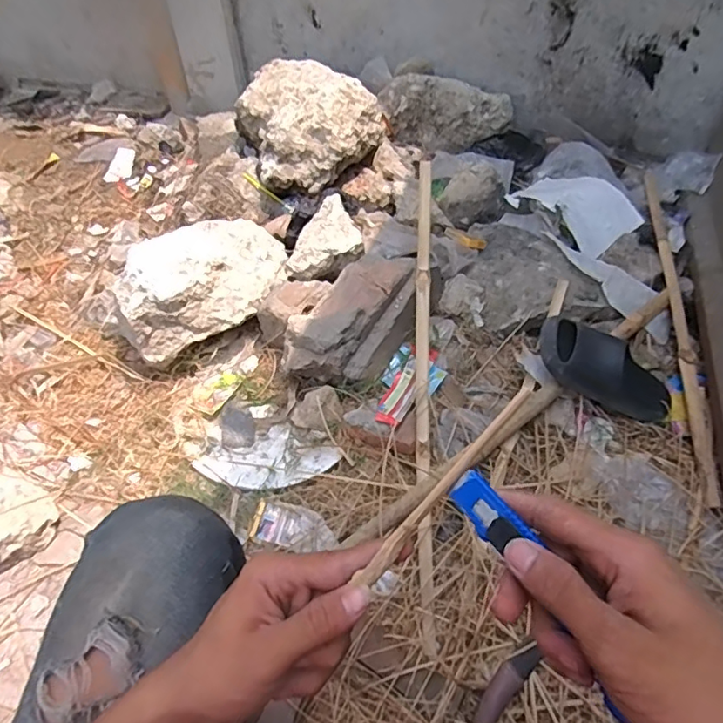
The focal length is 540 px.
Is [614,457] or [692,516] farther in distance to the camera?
[614,457]

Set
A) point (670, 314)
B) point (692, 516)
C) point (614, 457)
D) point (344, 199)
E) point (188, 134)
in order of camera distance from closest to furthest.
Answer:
point (692, 516), point (614, 457), point (670, 314), point (344, 199), point (188, 134)

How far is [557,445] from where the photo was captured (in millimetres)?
958

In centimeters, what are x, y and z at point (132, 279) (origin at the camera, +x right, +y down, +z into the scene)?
(-41.5, -14.9, 98.0)

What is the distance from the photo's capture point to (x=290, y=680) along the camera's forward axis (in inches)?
11.86

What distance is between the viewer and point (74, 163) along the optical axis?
1599mm

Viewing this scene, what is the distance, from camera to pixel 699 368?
3.351 feet

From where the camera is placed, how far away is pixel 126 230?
1405 mm

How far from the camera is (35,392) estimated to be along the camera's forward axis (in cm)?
108.7

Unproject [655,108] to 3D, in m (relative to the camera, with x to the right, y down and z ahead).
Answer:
(0.724, -0.623, 1.330)

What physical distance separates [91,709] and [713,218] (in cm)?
139.2

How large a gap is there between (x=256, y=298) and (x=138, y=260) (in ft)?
0.746

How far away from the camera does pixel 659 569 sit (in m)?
0.244

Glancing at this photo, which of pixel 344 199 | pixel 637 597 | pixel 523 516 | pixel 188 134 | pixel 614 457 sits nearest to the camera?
pixel 637 597

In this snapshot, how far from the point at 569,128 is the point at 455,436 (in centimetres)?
96.9

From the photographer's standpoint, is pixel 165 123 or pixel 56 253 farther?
pixel 165 123

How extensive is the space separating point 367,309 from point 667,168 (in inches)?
35.77

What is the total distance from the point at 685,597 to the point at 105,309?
46.13 inches

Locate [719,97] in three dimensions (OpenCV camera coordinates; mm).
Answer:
(834, -615, 1257)

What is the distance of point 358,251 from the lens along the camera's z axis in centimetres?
112.2

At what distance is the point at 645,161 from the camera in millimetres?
1428

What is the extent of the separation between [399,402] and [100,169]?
3.882 ft
